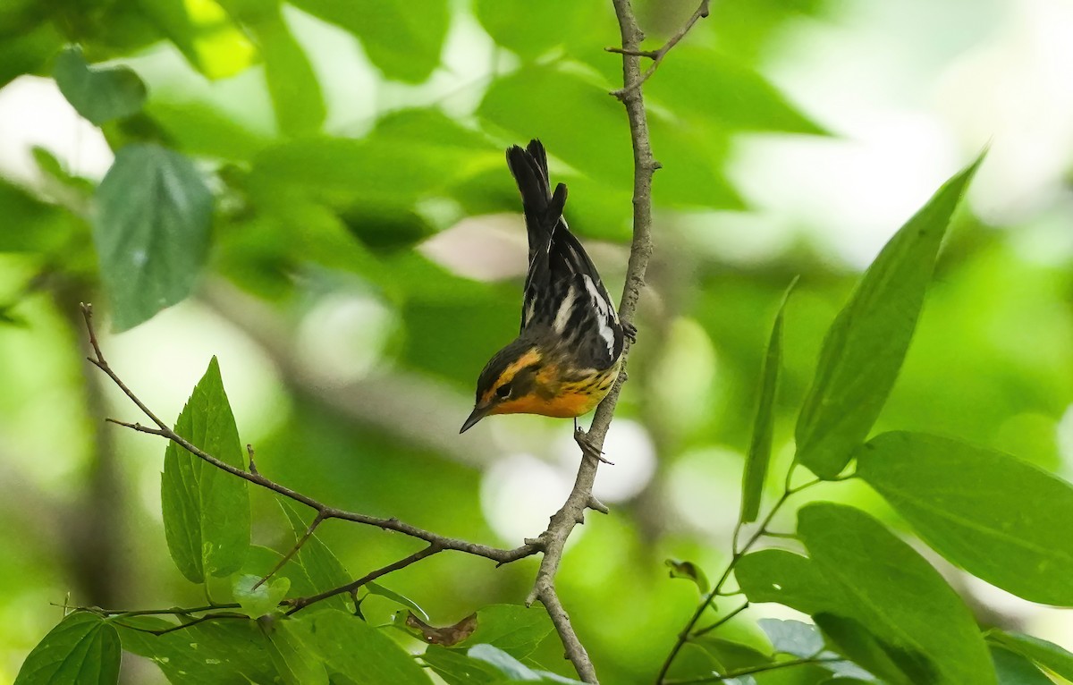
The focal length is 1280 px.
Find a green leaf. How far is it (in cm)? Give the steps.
Position in the image: (874, 338)
Endpoints: (809, 467), (980, 158)
Apparent span = √((980 − 809)² + (467 − 158)²) = 353 px
Physical span ≈ 12.0 cm
Distance from the camera = focal length × physical span ÷ apparent span = 1280 × 12.0 ÷ 353 = 43.5 cm
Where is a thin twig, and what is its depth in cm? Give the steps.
Position in the image: (288, 491)
Endpoints: (91, 362), (529, 555)
Apparent span = √((529 − 91)² + (555 − 362)²) = 479 px
Physical span ≈ 18.2 cm
Distance from the camera = focal length × physical span ÷ apparent span = 1280 × 18.2 ÷ 479 = 48.6 cm
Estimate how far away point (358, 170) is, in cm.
69.6
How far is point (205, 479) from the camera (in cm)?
48.1
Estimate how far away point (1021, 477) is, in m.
0.430
